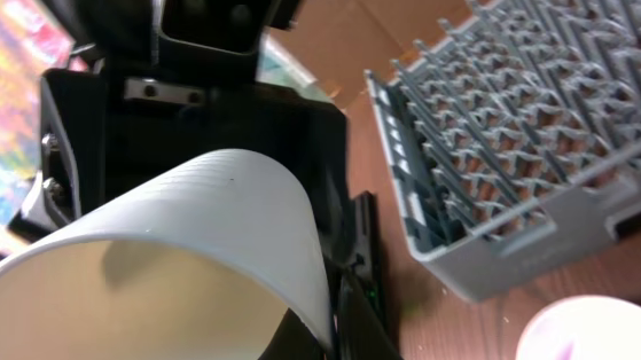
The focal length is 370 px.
1. Of the two, the spot at (350, 338) and the spot at (420, 21), which one is farther back? Tell me briefly.
The spot at (420, 21) is more distant.
2. Is the spot at (487, 138) set back farther from the camera than the spot at (88, 154)?
Yep.
3. Please tell me whether the spot at (336, 5) or the spot at (603, 244) is farther from the camera. Tell me briefly.
My answer is the spot at (336, 5).
4. How far is it from the spot at (350, 338) over to the spot at (487, 138)? Tell me briefly.
~513 millimetres
5. What distance is there between the spot at (603, 244) and the spot at (336, 5)? Tell me briefly.
The distance is about 646 millimetres.
